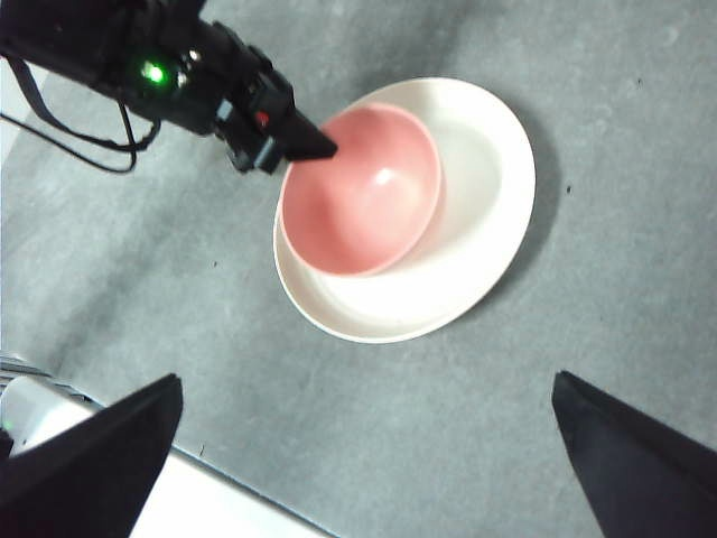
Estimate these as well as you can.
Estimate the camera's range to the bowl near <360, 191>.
Roughly 39.1 centimetres
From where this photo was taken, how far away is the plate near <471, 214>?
Roughly 34.8 centimetres
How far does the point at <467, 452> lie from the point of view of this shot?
Roughly 30.2 centimetres
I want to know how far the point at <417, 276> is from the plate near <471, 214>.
Roughly 5.6 centimetres
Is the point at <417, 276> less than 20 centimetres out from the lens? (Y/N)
N
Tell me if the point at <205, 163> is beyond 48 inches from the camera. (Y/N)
N
